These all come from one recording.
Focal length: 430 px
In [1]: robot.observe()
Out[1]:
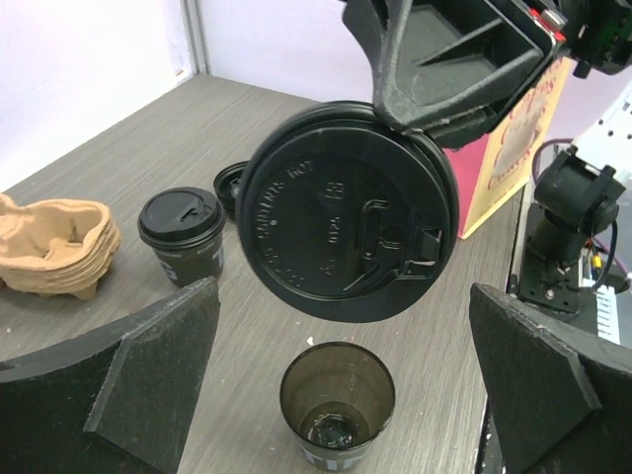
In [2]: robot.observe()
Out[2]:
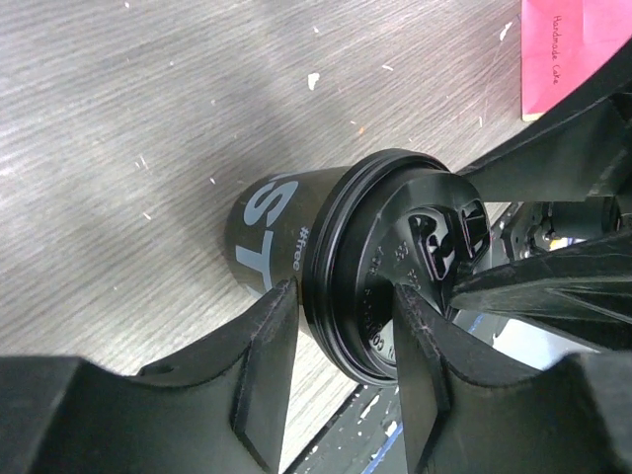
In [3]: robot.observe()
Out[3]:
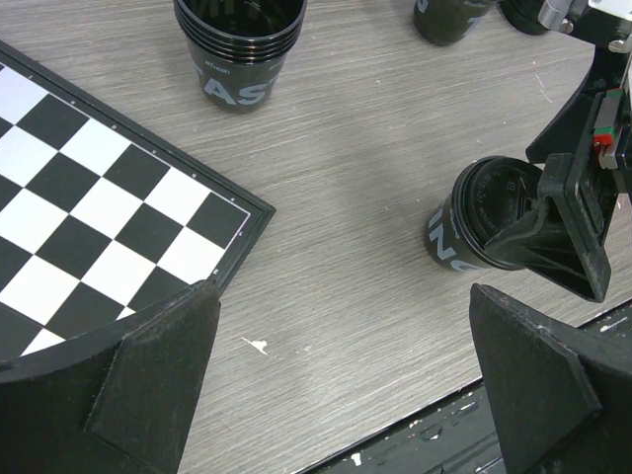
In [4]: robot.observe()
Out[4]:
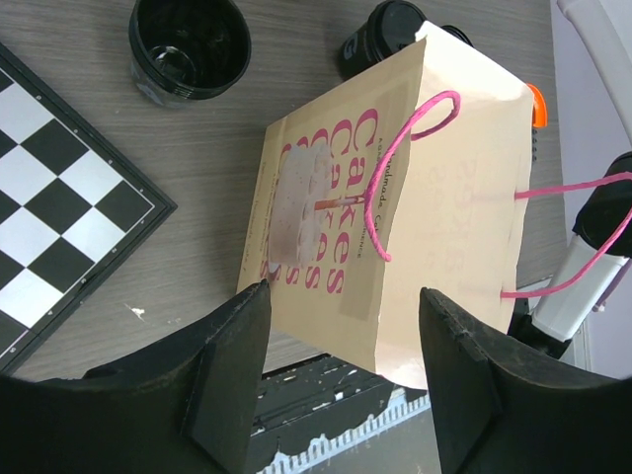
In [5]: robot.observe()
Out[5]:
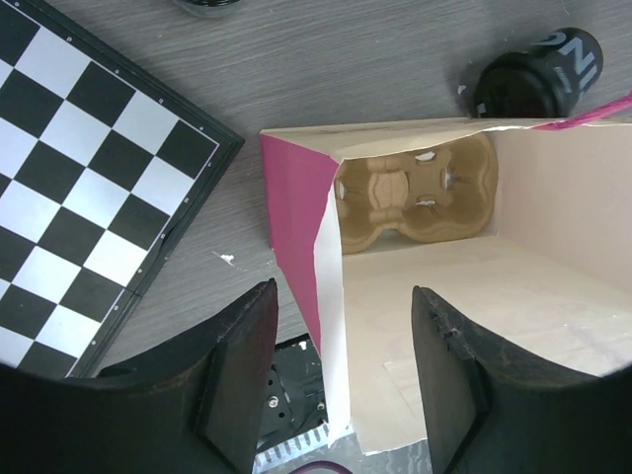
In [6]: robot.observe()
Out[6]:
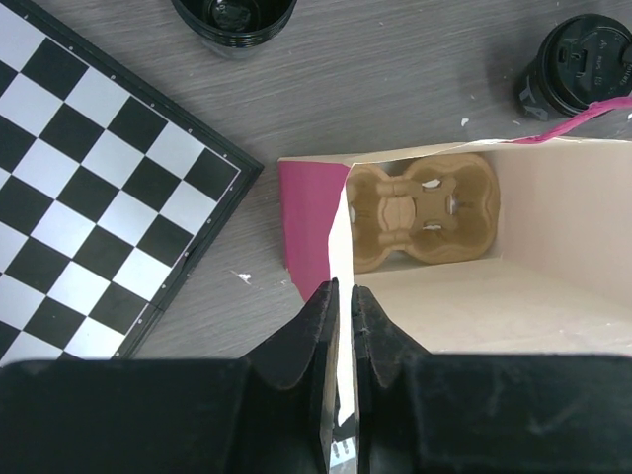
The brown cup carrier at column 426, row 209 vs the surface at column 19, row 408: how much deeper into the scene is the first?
About 38.3 centimetres
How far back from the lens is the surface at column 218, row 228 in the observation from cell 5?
About 39.4 centimetres
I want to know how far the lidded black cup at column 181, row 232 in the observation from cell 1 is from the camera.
About 43.5 centimetres
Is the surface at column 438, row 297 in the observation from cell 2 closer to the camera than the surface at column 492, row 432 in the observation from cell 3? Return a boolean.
True
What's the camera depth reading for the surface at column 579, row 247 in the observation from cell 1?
About 50.8 centimetres
